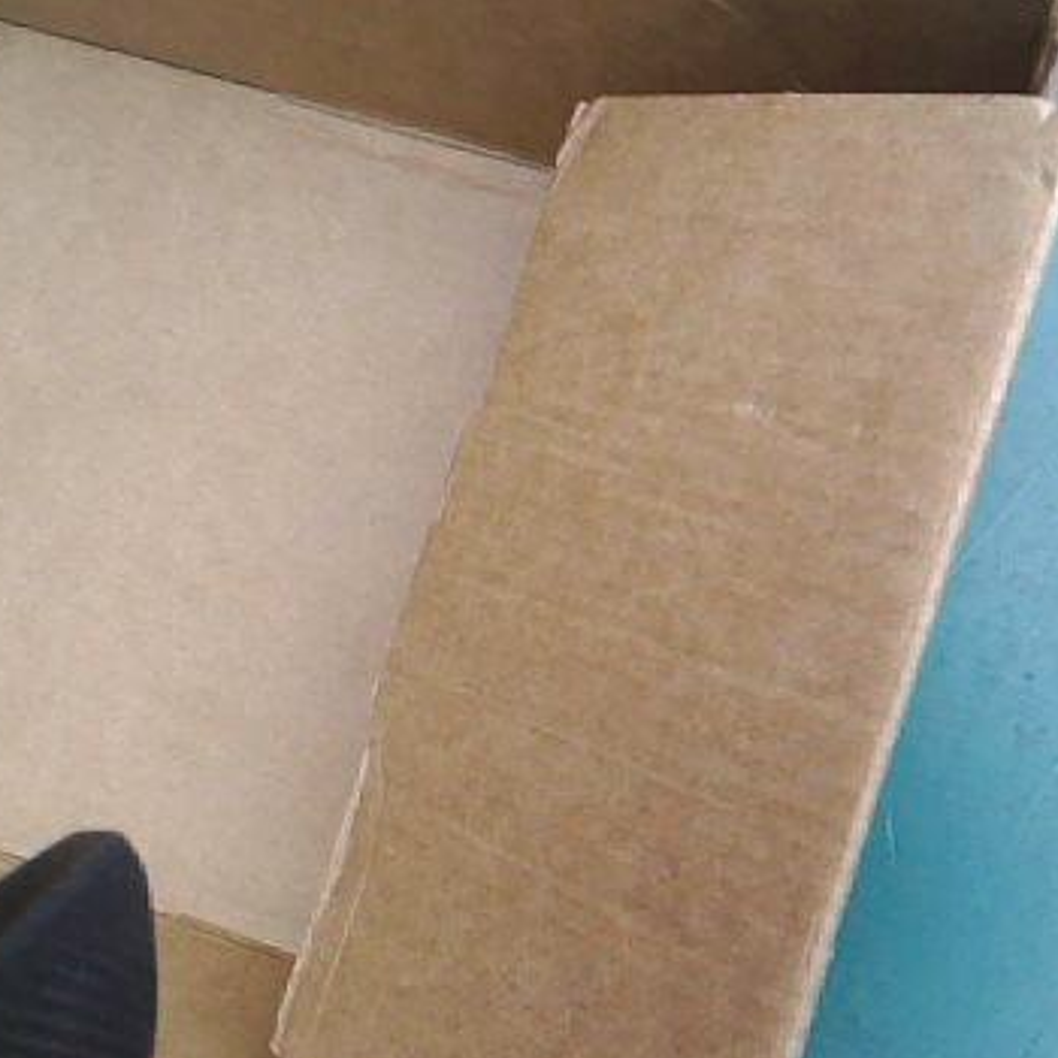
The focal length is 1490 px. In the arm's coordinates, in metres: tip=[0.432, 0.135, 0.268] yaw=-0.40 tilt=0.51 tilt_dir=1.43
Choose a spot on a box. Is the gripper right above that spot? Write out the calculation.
Box: pixel (334, 397)
Spot straight below the gripper: (708, 879)
Offset right in the picture ≈ -0.092 m
Offset up in the picture ≈ 0.090 m
Picture right, in the arm's axes = (cos(yaw), sin(yaw)) = (cos(-0.40), sin(-0.40)) = (0.921, -0.389)
Picture up, in the arm's axes = (-sin(yaw), cos(yaw)) = (0.389, 0.921)
Move = offset right × picture right + offset up × picture up = -0.092 × (0.921, -0.389) + 0.090 × (0.389, 0.921) = (-0.050, 0.119) m
New position = tip + move = (0.432, 0.135) + (-0.050, 0.119) = (0.382, 0.254) m
Distance to move = √((-0.050)² + 0.119²) = 0.129 m
Lined up (within 0.02 m)? 0.129 ≥ 0.02, so no
